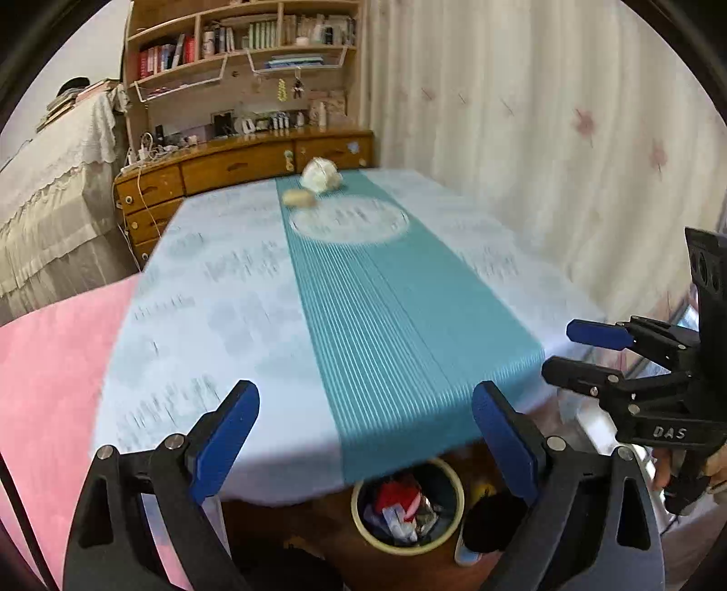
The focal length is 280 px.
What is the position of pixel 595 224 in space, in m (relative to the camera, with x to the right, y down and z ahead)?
(0.383, -0.134, 0.324)

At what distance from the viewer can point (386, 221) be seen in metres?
0.46

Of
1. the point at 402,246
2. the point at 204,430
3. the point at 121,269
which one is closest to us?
the point at 204,430

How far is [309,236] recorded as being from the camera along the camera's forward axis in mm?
408

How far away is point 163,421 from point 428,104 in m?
0.92

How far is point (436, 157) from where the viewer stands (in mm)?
708

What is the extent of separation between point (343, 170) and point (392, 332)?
1024 mm

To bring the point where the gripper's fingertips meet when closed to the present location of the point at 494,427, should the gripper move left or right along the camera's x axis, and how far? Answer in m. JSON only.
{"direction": "right", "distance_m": 0.050}

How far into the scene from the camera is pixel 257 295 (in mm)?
302

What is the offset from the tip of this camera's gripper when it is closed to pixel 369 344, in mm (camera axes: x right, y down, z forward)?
(8, -1, 126)

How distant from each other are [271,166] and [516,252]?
95.9 centimetres

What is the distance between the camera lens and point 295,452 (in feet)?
0.61

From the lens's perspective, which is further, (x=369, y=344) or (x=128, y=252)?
(x=128, y=252)

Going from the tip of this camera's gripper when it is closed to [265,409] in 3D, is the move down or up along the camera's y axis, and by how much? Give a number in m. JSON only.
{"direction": "down", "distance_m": 0.045}

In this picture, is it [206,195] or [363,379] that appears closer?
[363,379]

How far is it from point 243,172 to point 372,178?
616mm

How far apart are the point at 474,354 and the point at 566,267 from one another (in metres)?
0.33

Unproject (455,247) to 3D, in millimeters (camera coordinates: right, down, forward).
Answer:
(142, -88, 398)

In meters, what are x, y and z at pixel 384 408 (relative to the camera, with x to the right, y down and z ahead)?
(0.019, 0.078, 0.209)

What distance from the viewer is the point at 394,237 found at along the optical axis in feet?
1.36

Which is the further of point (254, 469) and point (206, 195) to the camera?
point (206, 195)

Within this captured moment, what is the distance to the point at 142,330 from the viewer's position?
25.1cm

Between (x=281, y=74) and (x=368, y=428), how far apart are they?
4.559ft

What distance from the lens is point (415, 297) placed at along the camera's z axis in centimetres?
30.9

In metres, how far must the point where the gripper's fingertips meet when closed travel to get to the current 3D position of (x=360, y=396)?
0.09

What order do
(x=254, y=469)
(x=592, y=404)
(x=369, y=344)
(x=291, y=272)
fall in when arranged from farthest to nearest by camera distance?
1. (x=592, y=404)
2. (x=291, y=272)
3. (x=369, y=344)
4. (x=254, y=469)

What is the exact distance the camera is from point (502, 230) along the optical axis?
1.513ft
